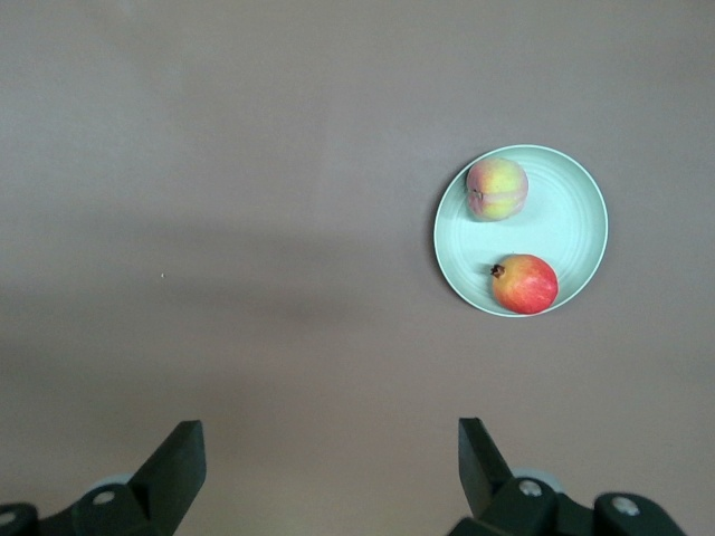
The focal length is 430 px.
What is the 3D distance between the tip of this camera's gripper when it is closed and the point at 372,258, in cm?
44.3

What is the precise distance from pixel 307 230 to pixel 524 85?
0.342 m

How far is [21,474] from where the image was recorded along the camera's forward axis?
26.58 inches

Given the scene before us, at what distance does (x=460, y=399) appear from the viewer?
623 millimetres

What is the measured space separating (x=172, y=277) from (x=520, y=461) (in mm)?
573

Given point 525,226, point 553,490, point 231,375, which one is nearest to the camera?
point 553,490

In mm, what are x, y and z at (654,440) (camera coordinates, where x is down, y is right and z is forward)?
(247, 424, 618)

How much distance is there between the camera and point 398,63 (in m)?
0.558

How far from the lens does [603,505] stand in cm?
9.6

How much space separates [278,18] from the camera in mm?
556

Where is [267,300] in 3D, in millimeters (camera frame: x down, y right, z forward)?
(44, -132, 615)

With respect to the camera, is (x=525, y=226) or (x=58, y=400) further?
(x=58, y=400)

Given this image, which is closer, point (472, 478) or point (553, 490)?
point (553, 490)

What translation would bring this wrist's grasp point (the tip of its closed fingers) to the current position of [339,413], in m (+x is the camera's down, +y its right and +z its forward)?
(0.152, -0.020, 0.472)

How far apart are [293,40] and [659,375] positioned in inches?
26.75

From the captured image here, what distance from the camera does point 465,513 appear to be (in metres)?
0.650

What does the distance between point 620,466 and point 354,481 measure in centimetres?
39.2

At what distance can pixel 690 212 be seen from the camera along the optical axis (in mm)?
567

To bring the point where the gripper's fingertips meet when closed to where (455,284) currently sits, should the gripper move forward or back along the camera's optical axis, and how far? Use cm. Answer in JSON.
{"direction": "forward", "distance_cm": 41.9}

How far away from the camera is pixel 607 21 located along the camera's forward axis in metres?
0.538

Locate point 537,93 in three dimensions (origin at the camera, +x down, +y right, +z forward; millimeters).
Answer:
(-229, 230, 555)

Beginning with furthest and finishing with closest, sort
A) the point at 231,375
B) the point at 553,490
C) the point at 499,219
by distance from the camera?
the point at 231,375 → the point at 499,219 → the point at 553,490

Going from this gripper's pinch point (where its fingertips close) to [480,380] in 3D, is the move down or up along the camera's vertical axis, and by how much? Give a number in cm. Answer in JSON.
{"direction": "down", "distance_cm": 9.8}

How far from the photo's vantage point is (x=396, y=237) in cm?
59.3

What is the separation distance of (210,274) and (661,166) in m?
0.626

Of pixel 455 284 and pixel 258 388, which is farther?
pixel 258 388

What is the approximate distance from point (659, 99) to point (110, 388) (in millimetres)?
864
